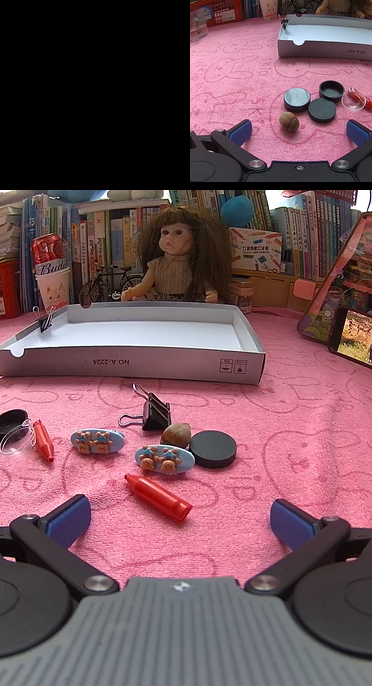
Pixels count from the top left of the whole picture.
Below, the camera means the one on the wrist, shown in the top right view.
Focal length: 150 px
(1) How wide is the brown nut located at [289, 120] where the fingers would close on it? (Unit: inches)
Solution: 0.9 inches
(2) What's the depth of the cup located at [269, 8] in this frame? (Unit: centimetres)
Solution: 47.9 centimetres
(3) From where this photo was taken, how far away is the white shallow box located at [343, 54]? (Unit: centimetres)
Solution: 26.6 centimetres
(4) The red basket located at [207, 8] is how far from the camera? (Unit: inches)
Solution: 18.8 inches
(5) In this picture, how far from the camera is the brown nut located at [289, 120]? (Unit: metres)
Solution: 0.147 metres
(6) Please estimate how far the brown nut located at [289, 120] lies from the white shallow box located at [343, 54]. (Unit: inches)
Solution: 7.1 inches
